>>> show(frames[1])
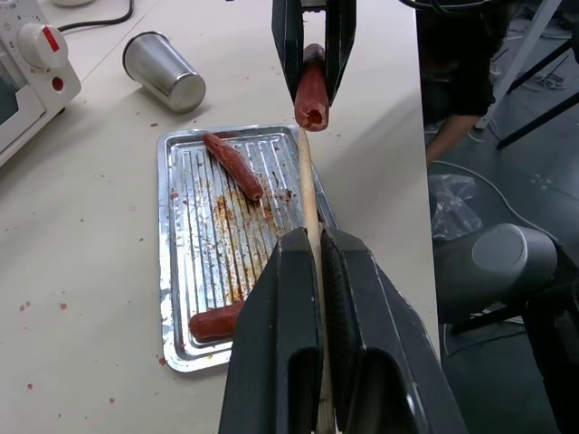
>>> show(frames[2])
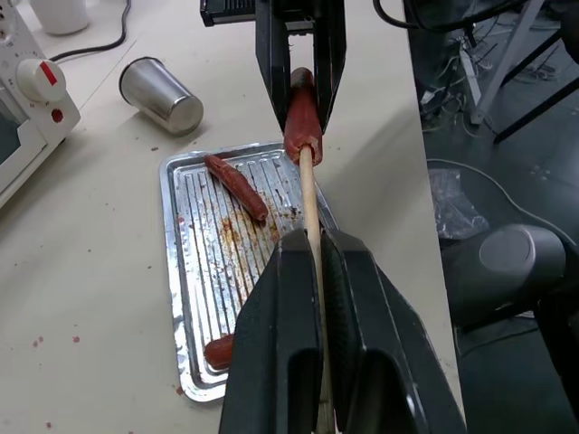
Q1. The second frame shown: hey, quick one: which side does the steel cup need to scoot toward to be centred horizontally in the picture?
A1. right

